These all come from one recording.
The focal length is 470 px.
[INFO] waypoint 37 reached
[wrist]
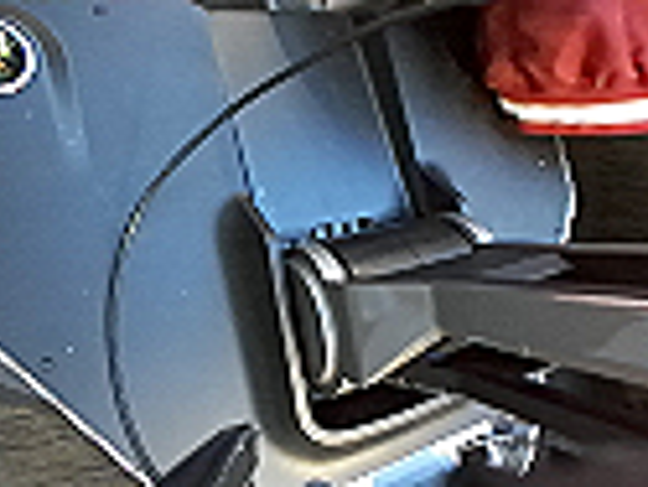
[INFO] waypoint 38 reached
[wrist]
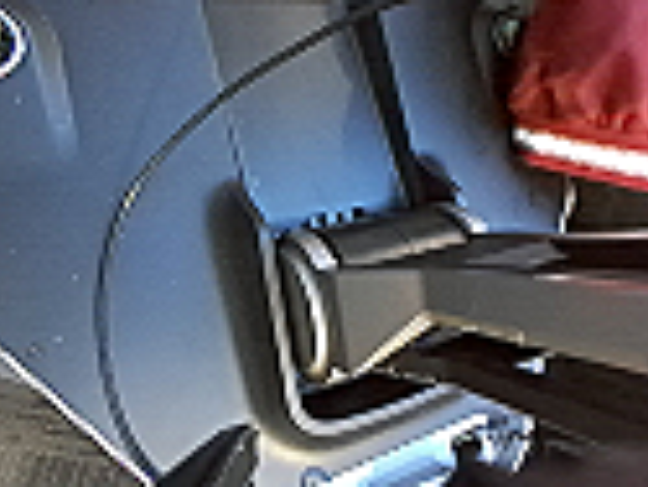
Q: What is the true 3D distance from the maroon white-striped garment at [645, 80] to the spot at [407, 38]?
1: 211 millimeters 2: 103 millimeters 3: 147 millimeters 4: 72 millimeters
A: 1
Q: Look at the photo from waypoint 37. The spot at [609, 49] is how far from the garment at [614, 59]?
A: 12 millimeters.
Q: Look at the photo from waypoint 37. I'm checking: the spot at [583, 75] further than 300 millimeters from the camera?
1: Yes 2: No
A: 1
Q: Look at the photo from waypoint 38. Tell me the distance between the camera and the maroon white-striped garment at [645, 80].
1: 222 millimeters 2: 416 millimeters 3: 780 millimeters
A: 2
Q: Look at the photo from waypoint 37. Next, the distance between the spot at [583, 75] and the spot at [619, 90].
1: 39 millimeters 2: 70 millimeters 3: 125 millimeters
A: 1
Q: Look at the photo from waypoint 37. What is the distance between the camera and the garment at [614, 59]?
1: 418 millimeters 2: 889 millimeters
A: 1
